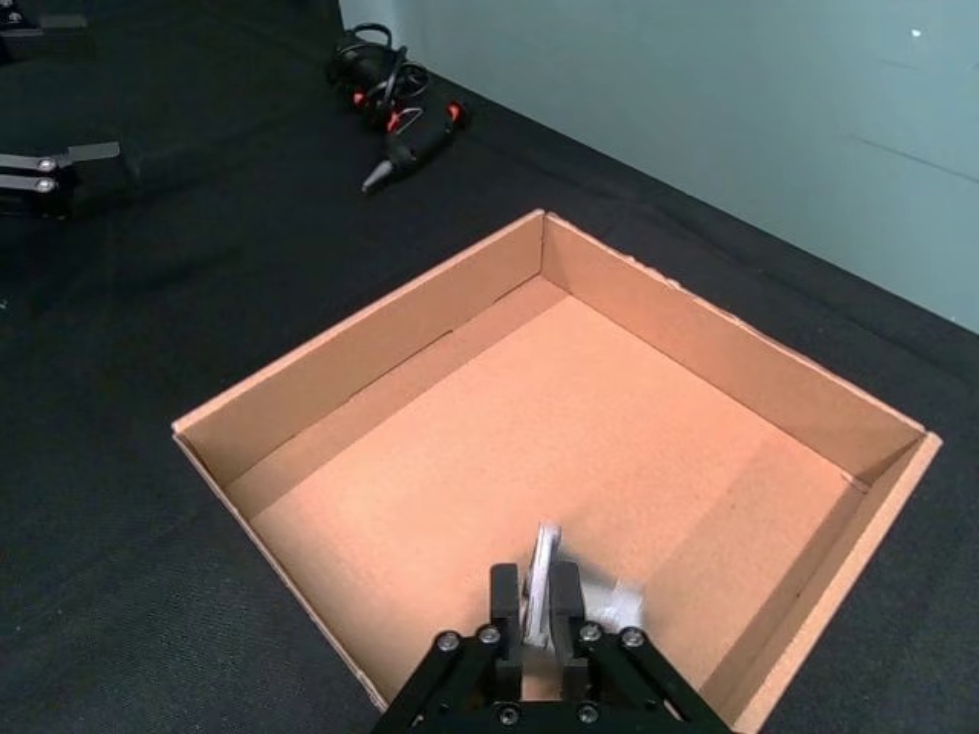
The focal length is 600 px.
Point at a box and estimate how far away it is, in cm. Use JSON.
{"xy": [539, 381], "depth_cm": 28.3}
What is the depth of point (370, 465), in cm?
25.2
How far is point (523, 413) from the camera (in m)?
0.270
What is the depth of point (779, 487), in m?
0.247
